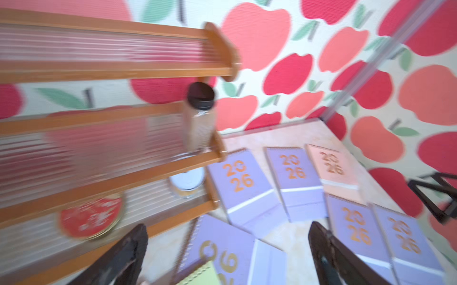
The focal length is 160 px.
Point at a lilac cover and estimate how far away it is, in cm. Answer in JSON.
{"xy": [311, 180], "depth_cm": 50.8}
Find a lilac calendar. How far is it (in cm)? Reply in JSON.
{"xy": [254, 209], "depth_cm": 39.9}
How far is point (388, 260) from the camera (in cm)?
41.7
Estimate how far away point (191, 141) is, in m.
0.258
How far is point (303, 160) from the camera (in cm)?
55.2
